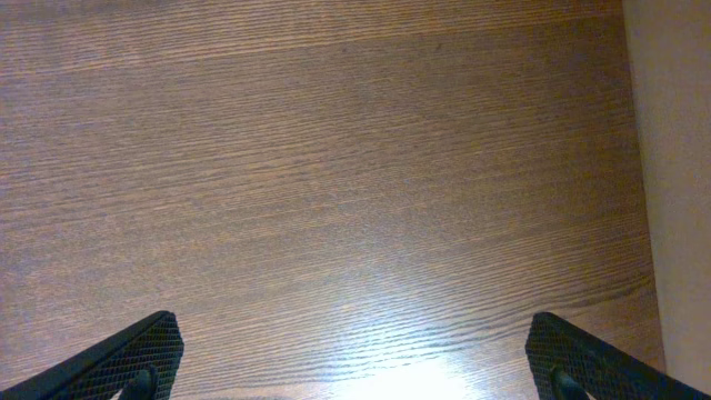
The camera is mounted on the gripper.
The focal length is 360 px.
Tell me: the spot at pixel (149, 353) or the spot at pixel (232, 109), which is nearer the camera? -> the spot at pixel (149, 353)
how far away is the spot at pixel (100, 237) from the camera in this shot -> I'd estimate 10.2 inches.
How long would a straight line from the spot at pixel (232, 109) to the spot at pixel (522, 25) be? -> Estimated: 10.3 inches.
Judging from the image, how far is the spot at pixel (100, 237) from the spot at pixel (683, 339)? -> About 20.4 inches.
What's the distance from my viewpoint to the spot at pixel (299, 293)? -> Roughly 11.3 inches from the viewpoint.
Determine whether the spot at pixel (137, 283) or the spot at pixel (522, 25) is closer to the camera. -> The closer one is the spot at pixel (137, 283).
